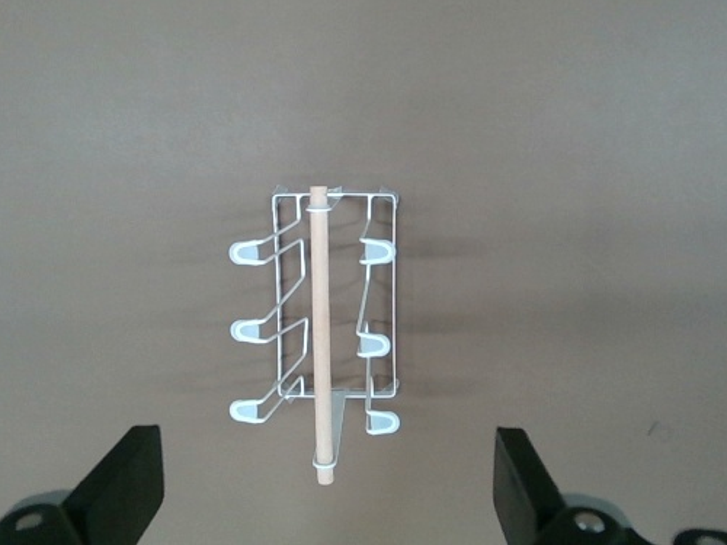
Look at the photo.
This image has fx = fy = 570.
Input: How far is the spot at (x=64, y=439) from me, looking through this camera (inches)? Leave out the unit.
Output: 26.4
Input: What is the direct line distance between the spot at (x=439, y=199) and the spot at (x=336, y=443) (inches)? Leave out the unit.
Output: 10.9
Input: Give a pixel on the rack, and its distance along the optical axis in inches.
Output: (x=320, y=337), 17.9 inches
